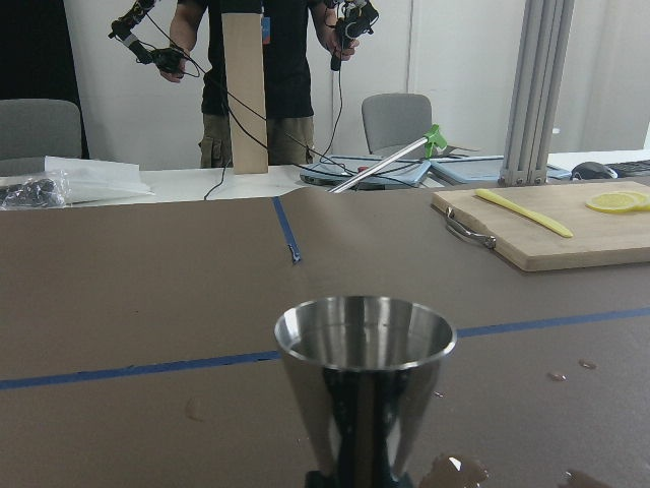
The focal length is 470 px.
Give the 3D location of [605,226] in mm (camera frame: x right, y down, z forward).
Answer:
(315, -23, 531)

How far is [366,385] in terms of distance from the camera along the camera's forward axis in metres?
0.140

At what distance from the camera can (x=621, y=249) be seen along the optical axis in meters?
0.468

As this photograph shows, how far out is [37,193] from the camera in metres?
0.891

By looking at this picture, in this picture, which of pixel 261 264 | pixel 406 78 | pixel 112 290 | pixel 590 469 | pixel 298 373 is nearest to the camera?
pixel 298 373

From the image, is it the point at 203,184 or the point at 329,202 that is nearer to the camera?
the point at 329,202

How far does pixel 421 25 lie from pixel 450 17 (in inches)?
6.55

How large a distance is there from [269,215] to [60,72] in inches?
80.15

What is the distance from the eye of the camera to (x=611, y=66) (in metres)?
2.404

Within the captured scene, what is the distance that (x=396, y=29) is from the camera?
8.243ft

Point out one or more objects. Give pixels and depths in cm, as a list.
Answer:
- steel measuring cup (366, 376): 13.9 cm

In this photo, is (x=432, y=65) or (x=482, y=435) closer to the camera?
(x=482, y=435)

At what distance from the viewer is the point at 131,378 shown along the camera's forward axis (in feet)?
1.019

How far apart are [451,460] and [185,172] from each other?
1.193 metres

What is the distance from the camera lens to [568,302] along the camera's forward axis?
1.325 feet

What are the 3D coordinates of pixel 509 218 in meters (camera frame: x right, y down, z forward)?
(0.217, -0.034, 0.557)

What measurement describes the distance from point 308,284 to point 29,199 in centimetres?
71.6

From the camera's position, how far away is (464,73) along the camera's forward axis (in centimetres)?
267.9
